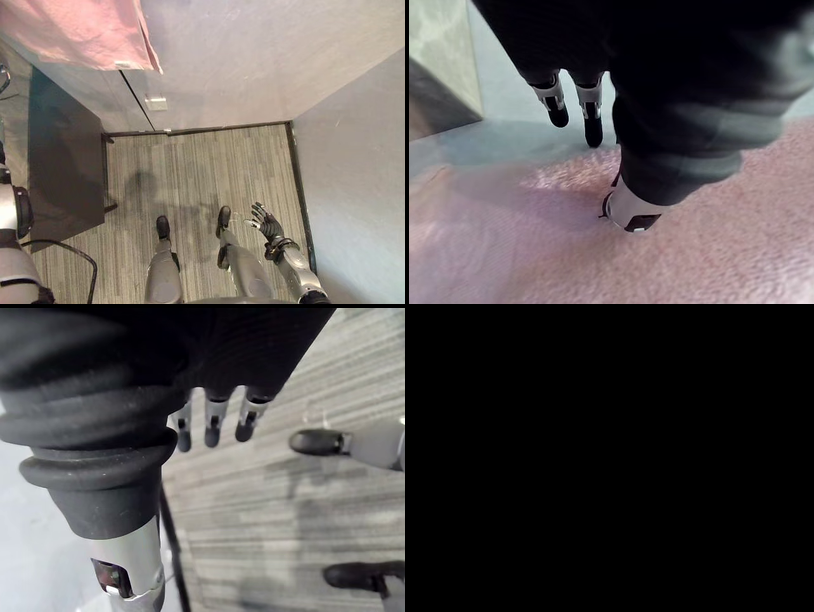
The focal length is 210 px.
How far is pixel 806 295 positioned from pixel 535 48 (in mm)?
175

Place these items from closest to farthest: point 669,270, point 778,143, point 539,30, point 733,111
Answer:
point 733,111
point 539,30
point 669,270
point 778,143

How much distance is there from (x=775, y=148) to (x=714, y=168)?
117mm

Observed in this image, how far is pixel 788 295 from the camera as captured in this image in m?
0.102

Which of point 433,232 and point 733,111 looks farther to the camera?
point 433,232

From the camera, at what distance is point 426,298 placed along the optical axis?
0.128 metres

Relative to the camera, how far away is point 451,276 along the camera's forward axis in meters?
0.135

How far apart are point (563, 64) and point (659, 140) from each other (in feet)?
0.189

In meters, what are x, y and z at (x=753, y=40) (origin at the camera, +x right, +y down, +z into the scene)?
(0.028, -0.022, 0.042)

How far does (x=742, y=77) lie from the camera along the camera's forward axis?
45 millimetres

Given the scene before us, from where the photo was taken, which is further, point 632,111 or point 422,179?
point 422,179

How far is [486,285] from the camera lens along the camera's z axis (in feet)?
0.428

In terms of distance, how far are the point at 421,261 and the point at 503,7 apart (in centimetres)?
16.7

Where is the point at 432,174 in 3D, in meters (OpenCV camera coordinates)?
(-0.142, 0.018, 0.171)

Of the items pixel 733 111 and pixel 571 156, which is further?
pixel 571 156

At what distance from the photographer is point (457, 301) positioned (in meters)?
0.126

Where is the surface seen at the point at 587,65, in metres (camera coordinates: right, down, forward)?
(-0.010, -0.035, 0.088)

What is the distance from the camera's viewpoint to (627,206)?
0.290ft

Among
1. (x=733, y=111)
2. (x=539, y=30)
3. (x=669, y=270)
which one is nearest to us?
(x=733, y=111)

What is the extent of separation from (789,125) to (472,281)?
0.809ft

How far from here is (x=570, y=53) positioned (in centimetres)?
8.3

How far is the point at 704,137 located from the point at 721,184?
93 millimetres

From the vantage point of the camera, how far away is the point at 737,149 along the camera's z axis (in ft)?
0.207
